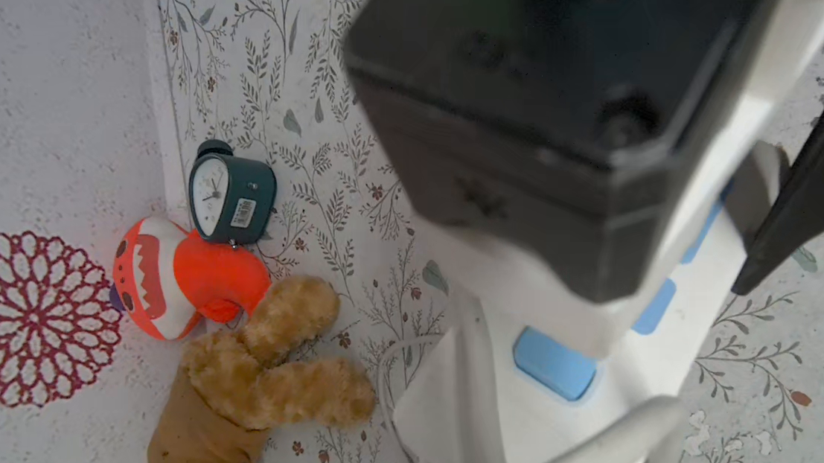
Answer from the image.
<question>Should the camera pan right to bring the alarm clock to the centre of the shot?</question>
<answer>no</answer>
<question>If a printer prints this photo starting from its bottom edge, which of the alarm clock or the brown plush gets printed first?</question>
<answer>the brown plush</answer>
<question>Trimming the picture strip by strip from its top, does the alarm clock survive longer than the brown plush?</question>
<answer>no</answer>
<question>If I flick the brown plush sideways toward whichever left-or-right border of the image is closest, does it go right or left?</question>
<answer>left</answer>
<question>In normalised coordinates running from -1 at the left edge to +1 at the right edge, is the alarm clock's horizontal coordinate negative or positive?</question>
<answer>negative</answer>
